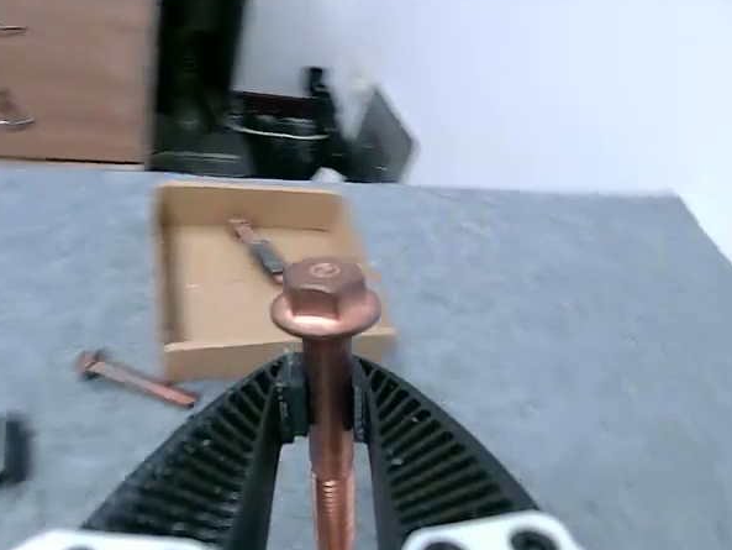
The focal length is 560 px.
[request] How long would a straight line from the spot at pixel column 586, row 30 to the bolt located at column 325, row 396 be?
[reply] About 0.757 m apart.
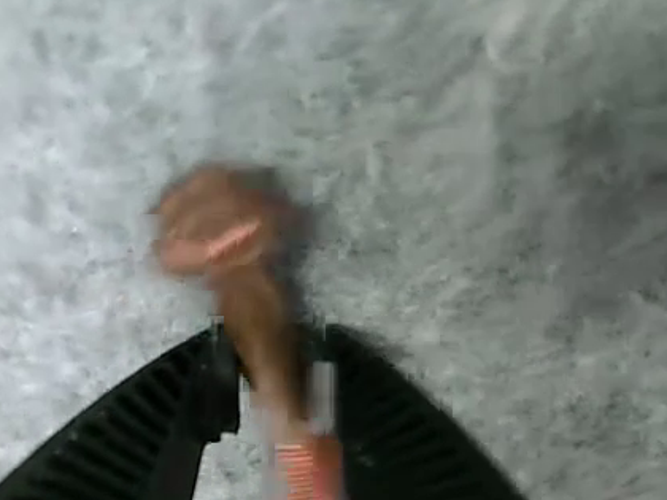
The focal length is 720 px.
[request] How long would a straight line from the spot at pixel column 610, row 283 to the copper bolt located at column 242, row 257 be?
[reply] About 0.059 m apart.
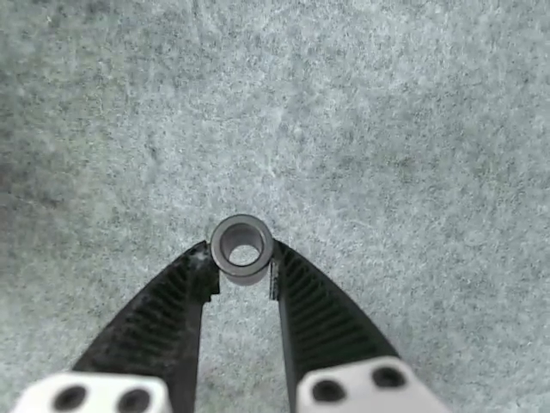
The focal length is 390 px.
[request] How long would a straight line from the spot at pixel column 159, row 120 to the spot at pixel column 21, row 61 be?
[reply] About 0.064 m apart.
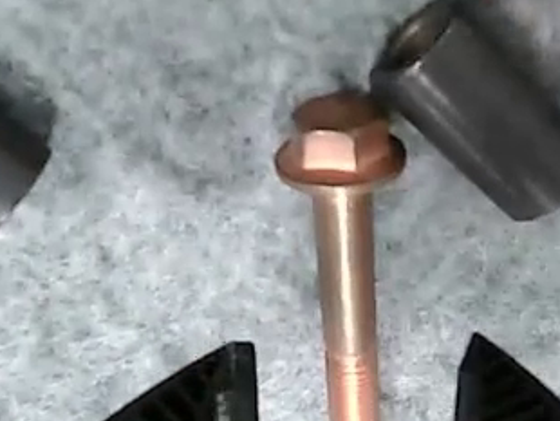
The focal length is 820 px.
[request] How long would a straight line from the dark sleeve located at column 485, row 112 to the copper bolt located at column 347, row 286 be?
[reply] About 0.035 m apart.
